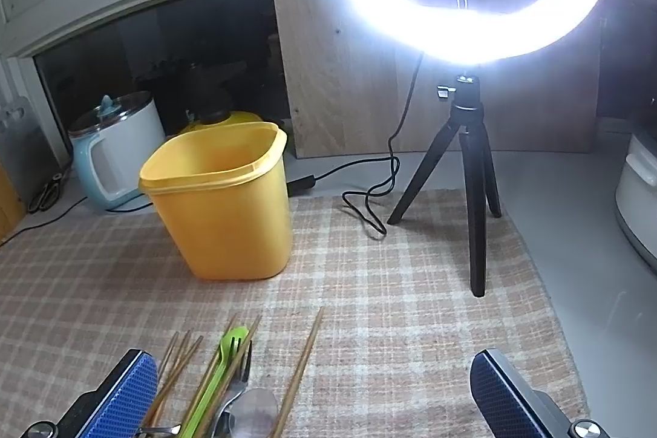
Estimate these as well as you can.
Splitting the photo down the middle, which half would be wrong to throw away if the yellow tub near (216, 184) is needed, right or left? left
Which side edge of the frame is the yellow tub near (216, 184) farthest from: left or right? right
